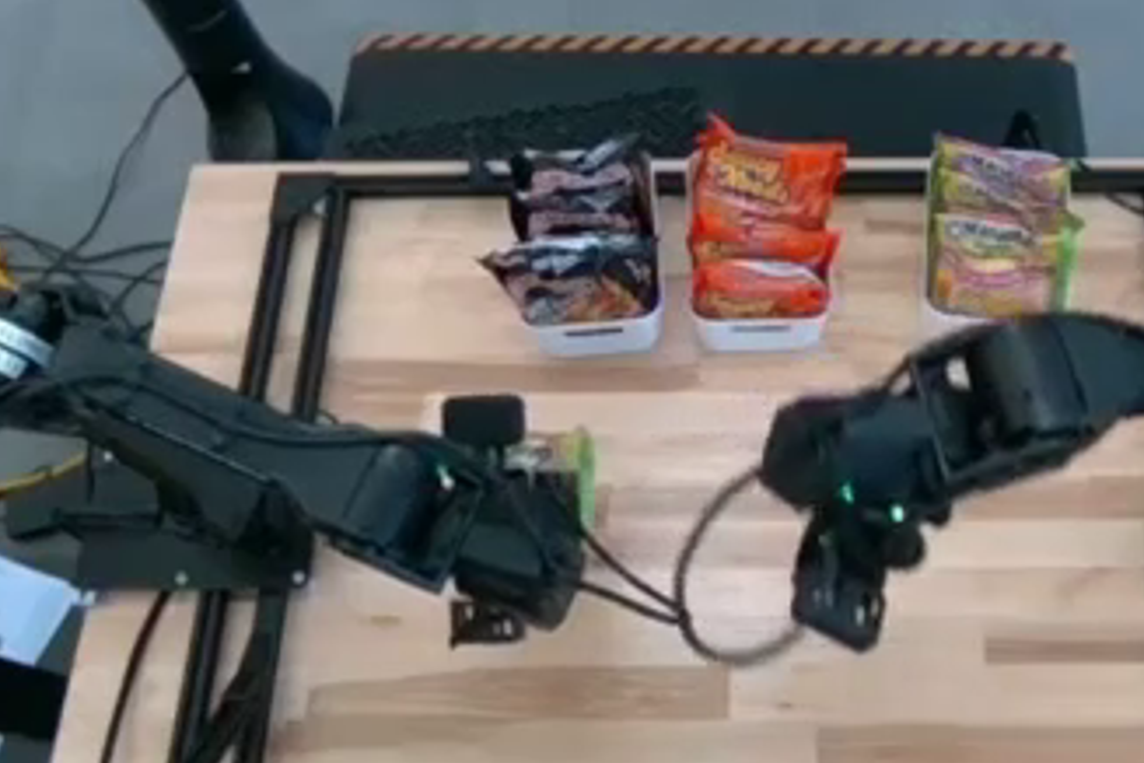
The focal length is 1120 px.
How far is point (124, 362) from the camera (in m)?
0.64
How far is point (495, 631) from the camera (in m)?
0.82
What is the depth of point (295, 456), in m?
0.65
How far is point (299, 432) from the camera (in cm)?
65.9
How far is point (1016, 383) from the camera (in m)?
0.57
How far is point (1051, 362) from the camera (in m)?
0.57
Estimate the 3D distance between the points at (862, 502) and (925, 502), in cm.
4.4
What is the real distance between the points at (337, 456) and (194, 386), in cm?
9.1
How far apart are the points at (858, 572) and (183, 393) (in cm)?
41.0
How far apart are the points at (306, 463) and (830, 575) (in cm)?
31.5
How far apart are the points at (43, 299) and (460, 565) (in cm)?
30.8
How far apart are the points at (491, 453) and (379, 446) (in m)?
0.18
